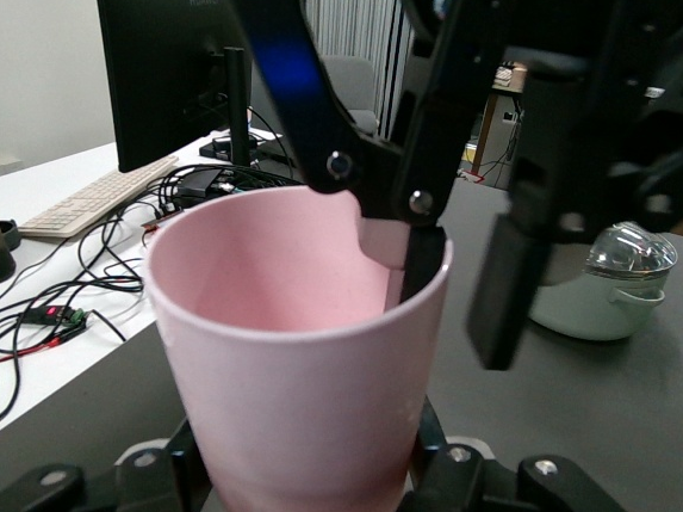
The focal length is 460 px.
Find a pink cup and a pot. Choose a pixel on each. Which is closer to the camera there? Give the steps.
Pink cup: at (300, 380), depth: about 7.9 cm
Pot: at (608, 302), depth: about 66.7 cm
Comparison: 7.9 < 66.7
Closer to the camera: pink cup
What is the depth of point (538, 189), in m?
0.121
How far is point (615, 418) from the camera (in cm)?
60.4
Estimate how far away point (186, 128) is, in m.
0.930
